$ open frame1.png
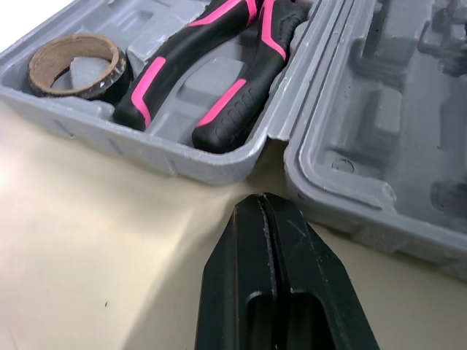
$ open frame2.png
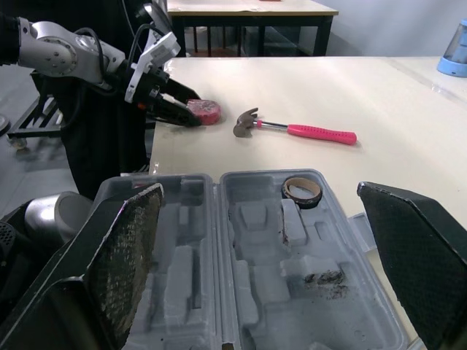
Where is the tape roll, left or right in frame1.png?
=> Left
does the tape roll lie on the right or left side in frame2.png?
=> Right
